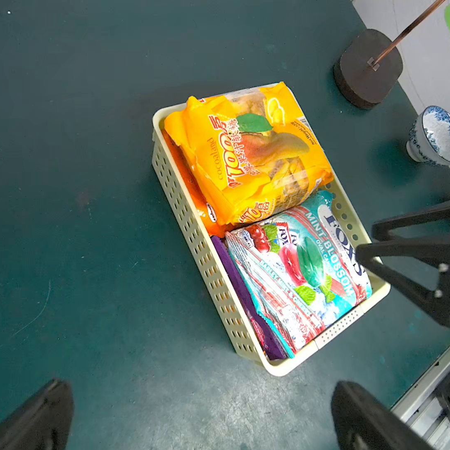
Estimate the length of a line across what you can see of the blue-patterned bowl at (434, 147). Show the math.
Actual size ≈ 10.0 cm
Edge pixels: (423, 111), (439, 165)
Apparent size = √((439 − 423)² + (165 − 111)²) = 56 px
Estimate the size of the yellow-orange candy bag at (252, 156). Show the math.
Actual size ≈ 13.2 cm
Edge pixels: (220, 96), (282, 210)
Apparent size = √((282 − 220)² + (210 − 96)²) = 130 px
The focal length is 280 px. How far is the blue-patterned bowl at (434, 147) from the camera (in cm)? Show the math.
Distance from the camera = focal length × actual size ÷ apparent size = 280 × 10.0 ÷ 56 = 50.0 cm
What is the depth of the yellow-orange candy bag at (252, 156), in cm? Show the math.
Distance from the camera = focal length × actual size ÷ apparent size = 280 × 13.2 ÷ 130 = 28.4 cm
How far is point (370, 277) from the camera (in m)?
0.359
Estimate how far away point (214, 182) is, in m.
0.270
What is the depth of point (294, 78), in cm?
50.1
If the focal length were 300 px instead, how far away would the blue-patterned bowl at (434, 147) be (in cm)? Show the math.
Distance from the camera = focal length × actual size ÷ apparent size = 300 × 10.0 ÷ 56 = 53.6 cm
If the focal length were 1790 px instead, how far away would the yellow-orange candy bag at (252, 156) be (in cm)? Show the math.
Distance from the camera = focal length × actual size ÷ apparent size = 1790 × 13.2 ÷ 130 = 181.8 cm
